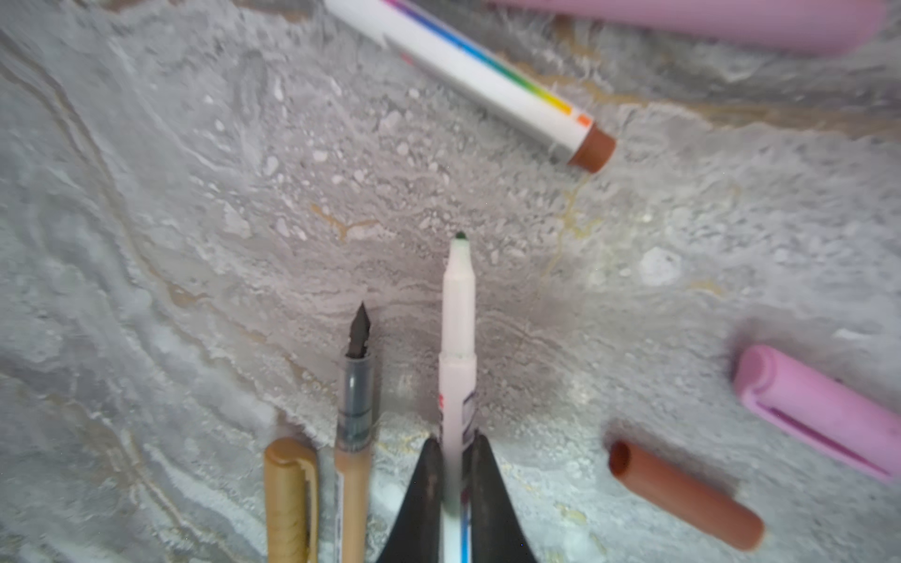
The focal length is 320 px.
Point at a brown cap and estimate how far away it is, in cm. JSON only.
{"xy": [683, 491], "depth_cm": 9.1}
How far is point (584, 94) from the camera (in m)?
0.079
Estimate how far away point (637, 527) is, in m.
0.106
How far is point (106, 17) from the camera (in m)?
0.089
